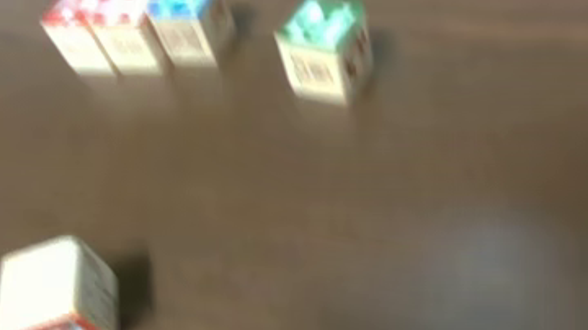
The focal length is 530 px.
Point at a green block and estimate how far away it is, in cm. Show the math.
Position in the image: (327, 18)
Endpoints: (289, 20), (355, 26)
Size in the image = sqrt((355 - 289)**2 + (26 - 20)**2) = 66 px
Physical size ~ 3.0 cm
Distance from the camera = focal length * physical size / size in the image = 530 * 3.0 / 66 = 24.1 cm
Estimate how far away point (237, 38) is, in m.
0.284
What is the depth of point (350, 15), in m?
0.225
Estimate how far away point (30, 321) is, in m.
0.170
